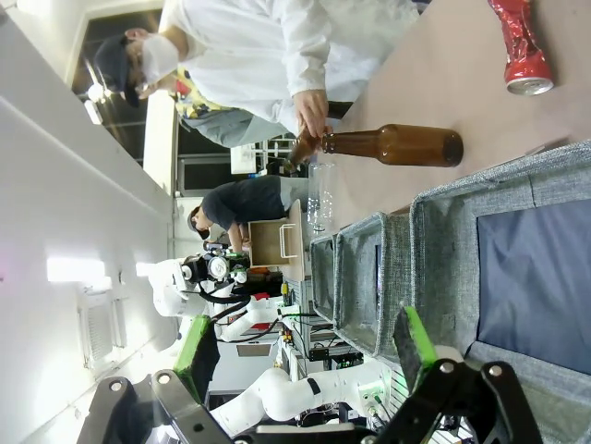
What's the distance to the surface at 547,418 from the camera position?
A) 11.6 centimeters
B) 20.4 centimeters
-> B) 20.4 centimeters
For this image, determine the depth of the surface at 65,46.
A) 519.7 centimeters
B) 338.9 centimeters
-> B) 338.9 centimeters
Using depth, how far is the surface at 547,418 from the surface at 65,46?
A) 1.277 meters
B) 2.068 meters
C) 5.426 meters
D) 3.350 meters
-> C) 5.426 meters
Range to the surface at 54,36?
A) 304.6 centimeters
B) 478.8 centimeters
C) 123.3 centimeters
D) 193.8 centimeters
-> A) 304.6 centimeters
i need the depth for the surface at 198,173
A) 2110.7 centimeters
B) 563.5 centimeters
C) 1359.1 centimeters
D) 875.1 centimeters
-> B) 563.5 centimeters
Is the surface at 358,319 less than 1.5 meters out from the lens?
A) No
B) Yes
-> B) Yes
